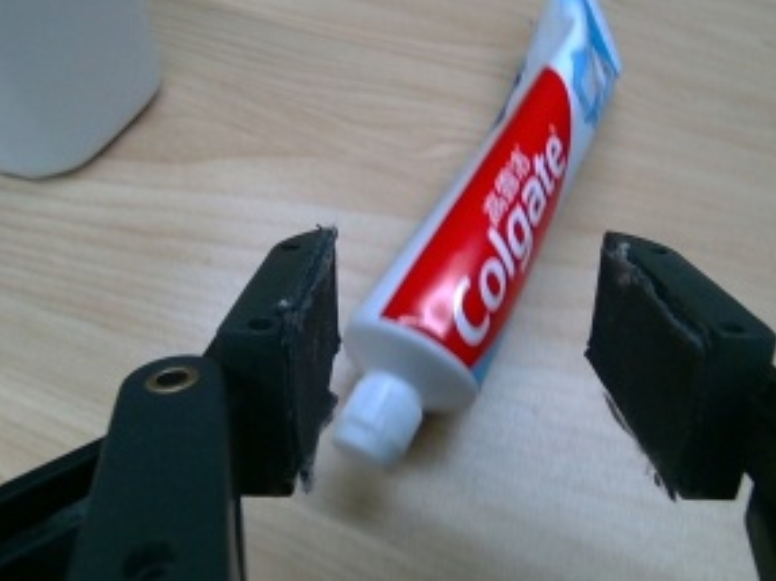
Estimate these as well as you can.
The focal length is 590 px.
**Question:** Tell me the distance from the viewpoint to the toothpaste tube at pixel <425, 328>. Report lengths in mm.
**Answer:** approx. 135 mm

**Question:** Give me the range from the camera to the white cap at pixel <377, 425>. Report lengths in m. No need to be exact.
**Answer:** approx. 0.13 m

